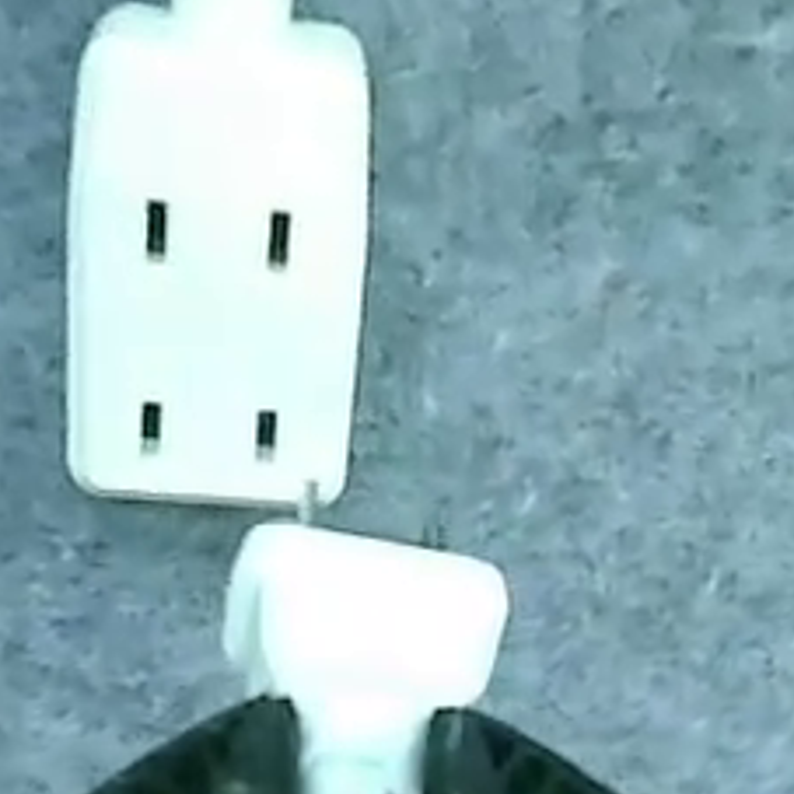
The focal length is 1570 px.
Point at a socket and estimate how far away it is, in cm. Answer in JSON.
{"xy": [215, 257], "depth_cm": 15.8}
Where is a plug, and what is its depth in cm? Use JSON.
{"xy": [365, 617], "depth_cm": 13.9}
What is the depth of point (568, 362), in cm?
18.3
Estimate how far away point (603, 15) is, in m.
0.17
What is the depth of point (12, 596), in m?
0.20
